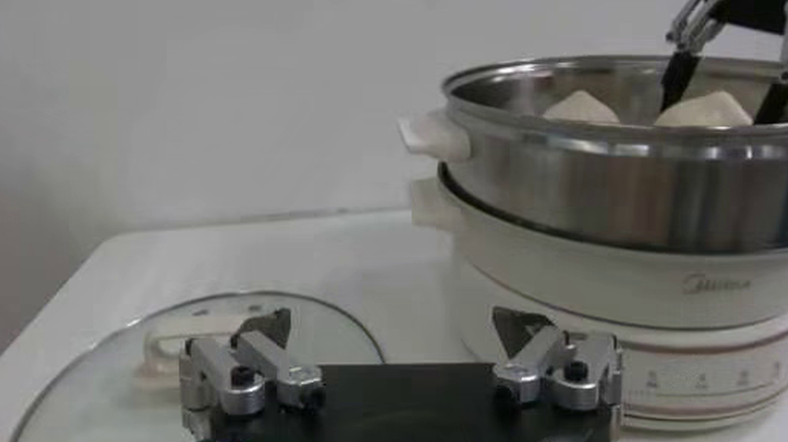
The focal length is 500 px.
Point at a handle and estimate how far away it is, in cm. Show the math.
Pixel: (432, 136)
Edges: (406, 146), (464, 131)
Apparent size = √((464 − 406)² + (146 − 131)²) = 60 px
Physical size ≈ 4.2 cm
Depth = focal length × physical size ÷ apparent size = 500 × 4.2 ÷ 60 = 35.0 cm
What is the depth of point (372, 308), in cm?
50.2
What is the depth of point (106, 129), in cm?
65.4
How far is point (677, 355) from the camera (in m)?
0.308
